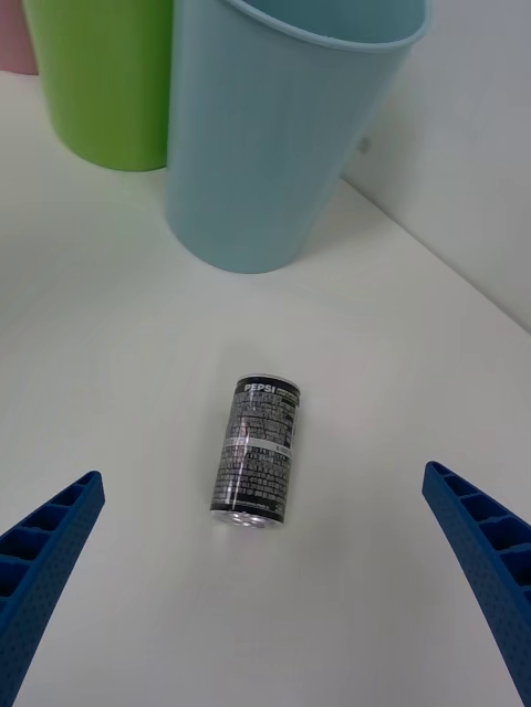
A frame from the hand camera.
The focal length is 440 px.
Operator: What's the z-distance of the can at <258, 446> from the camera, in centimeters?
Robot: 30.2 cm.
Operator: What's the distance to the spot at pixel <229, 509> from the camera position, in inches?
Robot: 11.2 in.
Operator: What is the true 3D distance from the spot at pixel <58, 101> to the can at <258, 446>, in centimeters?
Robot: 36.1 cm.
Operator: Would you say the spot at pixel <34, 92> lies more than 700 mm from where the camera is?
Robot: Nope.
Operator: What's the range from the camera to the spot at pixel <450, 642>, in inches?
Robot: 12.8 in.
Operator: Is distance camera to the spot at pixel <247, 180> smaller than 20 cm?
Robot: Nope.
